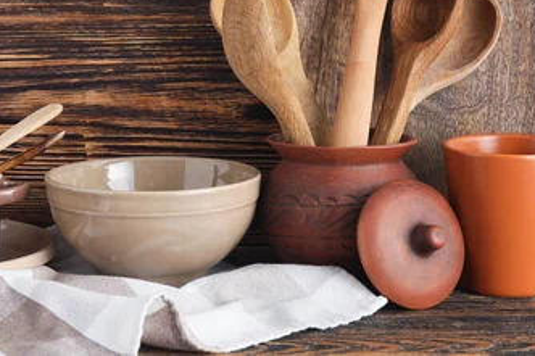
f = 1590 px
Q1. How long is the beige ceramic bowl physically?
A1. I'd put the beige ceramic bowl at 123 mm.

